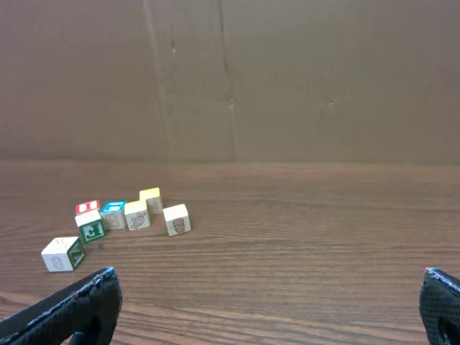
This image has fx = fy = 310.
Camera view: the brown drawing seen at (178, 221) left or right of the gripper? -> left
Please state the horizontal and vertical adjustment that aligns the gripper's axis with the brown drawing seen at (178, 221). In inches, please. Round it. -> left 5 and down 7
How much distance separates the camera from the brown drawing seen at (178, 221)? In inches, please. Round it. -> 17
